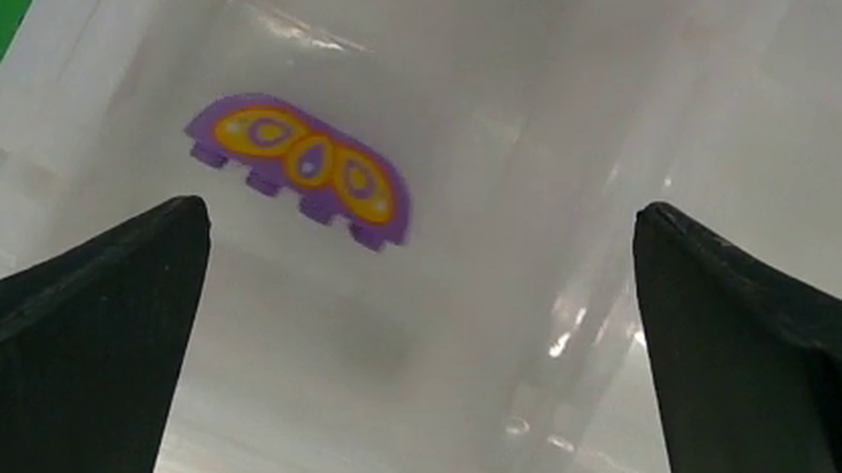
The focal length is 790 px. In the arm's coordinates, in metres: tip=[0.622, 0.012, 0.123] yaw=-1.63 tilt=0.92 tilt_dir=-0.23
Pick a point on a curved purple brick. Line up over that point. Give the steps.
Curved purple brick: at (319, 206)
Going straight down, the gripper lands at: (373, 199)
Error right in the image: about -0.013 m
Error up in the image: about -0.002 m
Image right, in the arm's axes = (cos(yaw), sin(yaw)) = (cos(-1.63), sin(-1.63)) = (-0.059, -0.998)
Image up, in the arm's axes = (-sin(yaw), cos(yaw)) = (0.998, -0.059)
Move = error right * image right + error up * image up = -0.013 * (-0.059, -0.998) + (-0.002) * (0.998, -0.059) = (-0.001, 0.013) m
Target = tip + move = (0.622, 0.012) + (-0.001, 0.013) = (0.621, 0.025) m
Distance to move = sqrt((-0.001)^2 + 0.013^2) = 0.013 m
Lined up to begin with (within 0.02 m)? 0.013 < 0.02, so yes
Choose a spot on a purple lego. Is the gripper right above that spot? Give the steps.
Purple lego: at (287, 147)
Going straight down, the gripper lands at: (373, 199)
Error right in the image: about -0.022 m
Error up in the image: about 0.013 m
Image right, in the arm's axes = (cos(yaw), sin(yaw)) = (cos(-1.63), sin(-1.63)) = (-0.059, -0.998)
Image up, in the arm's axes = (-sin(yaw), cos(yaw)) = (0.998, -0.059)
Move = error right * image right + error up * image up = -0.022 * (-0.059, -0.998) + 0.013 * (0.998, -0.059) = (0.014, 0.021) m
Target = tip + move = (0.622, 0.012) + (0.014, 0.021) = (0.636, 0.033) m
Distance to move = sqrt(0.014^2 + 0.021^2) = 0.025 m
Lined up (within 0.02 m)? 0.025 >= 0.02, so no
